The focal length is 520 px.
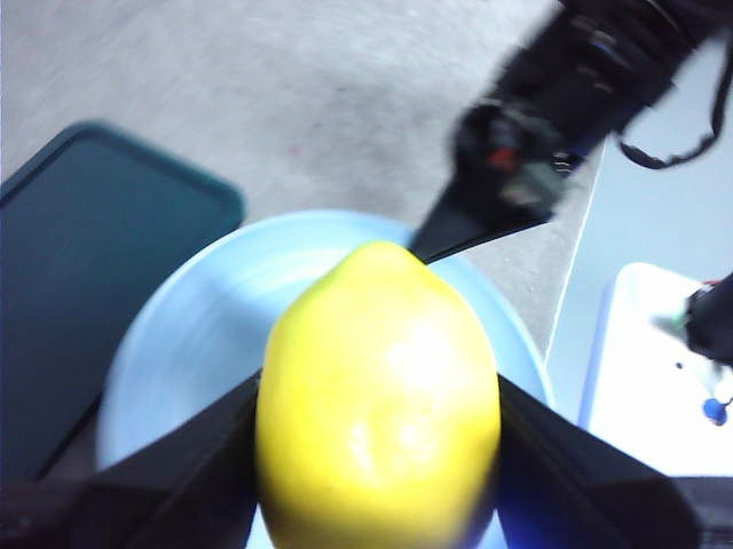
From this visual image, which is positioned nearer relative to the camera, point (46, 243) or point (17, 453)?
point (17, 453)

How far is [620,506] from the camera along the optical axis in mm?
68

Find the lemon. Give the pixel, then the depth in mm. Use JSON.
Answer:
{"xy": [378, 400], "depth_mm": 89}

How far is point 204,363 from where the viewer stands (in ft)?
1.069

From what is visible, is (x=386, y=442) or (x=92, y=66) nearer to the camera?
(x=386, y=442)

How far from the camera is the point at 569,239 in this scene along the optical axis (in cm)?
44.1

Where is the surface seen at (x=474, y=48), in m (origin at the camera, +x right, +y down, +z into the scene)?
(0.105, -0.240, 0.551)

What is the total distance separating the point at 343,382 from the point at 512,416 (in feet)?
0.117

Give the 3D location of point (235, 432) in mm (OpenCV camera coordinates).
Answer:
(-26, 30, 97)

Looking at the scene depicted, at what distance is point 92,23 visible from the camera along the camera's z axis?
0.490m

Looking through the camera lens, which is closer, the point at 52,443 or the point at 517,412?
the point at 517,412

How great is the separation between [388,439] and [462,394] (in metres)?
0.017

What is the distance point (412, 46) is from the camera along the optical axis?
0.540 meters

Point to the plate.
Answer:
(195, 344)

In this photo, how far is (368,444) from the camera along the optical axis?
8.6 cm

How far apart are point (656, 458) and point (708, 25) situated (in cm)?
26.9

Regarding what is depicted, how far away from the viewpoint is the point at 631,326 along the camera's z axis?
402mm

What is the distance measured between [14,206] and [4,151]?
0.189ft

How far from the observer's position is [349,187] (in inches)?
17.18
